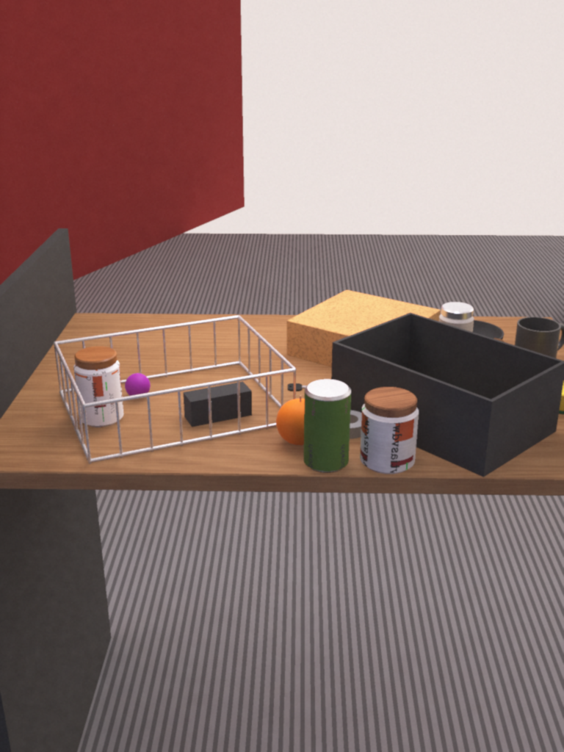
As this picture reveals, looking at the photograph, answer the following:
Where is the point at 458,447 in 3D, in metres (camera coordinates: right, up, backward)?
(0.256, -0.104, -1.236)

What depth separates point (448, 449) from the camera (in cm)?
125.1

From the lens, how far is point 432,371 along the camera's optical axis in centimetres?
148.6

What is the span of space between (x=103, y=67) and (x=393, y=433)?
4235 mm

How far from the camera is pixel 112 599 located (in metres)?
2.36

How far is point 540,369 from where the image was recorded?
4.350ft

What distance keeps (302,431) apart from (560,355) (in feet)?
2.05

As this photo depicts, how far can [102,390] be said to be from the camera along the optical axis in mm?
1325

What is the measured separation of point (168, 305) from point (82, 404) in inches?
132.61

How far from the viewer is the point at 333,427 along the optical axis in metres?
1.19

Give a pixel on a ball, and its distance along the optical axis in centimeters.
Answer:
[137, 384], 142.6 centimeters

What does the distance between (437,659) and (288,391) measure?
3.389 ft

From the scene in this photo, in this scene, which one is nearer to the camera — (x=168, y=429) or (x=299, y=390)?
(x=168, y=429)

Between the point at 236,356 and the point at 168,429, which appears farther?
the point at 236,356

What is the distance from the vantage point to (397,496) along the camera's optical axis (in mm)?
2838

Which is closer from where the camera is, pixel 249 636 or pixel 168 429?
pixel 168 429

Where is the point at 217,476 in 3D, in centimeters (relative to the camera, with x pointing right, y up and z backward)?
(-9.3, -14.5, -122.7)

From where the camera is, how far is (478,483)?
4.006 feet
